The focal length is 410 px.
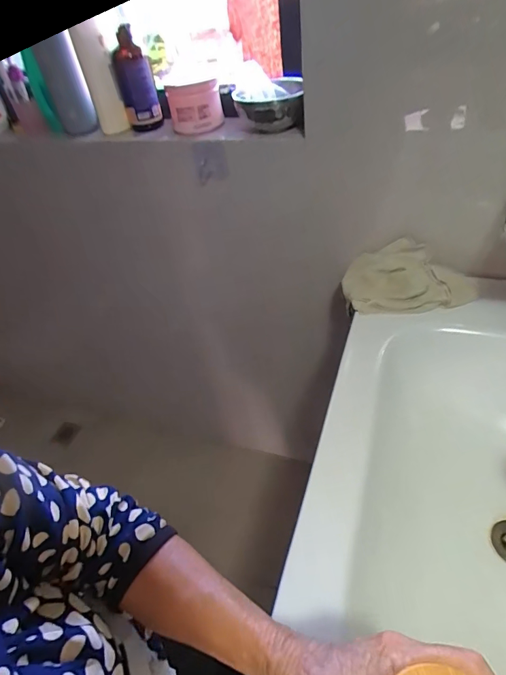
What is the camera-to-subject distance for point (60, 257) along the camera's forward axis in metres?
1.378

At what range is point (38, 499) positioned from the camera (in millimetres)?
269

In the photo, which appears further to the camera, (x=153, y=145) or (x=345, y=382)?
(x=153, y=145)

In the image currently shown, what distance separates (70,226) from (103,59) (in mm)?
589

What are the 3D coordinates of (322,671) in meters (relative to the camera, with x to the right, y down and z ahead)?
(0.040, 0.191, 0.233)

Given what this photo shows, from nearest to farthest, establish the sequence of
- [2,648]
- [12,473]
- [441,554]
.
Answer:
[2,648], [12,473], [441,554]

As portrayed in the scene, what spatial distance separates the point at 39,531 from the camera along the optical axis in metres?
0.267

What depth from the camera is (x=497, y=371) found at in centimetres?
62.3

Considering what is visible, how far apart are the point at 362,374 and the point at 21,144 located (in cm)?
96.9

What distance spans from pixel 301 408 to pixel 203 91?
930 mm

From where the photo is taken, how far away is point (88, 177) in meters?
1.031

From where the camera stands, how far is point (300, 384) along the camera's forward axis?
1303mm

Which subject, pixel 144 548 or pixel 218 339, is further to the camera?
pixel 218 339

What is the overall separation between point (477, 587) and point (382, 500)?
156 mm

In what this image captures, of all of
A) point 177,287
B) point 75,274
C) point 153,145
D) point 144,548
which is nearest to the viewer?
point 144,548

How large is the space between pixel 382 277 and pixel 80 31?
0.705 metres

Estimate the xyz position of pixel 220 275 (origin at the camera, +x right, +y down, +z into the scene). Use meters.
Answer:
(-0.093, -0.177, 1.171)

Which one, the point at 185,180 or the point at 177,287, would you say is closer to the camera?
the point at 185,180

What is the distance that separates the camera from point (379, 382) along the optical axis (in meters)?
0.673

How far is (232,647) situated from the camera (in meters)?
0.268

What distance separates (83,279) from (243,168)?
0.863 m

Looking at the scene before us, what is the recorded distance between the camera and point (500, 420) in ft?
2.015

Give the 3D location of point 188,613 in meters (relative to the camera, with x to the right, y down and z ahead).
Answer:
(-0.046, 0.193, 0.285)
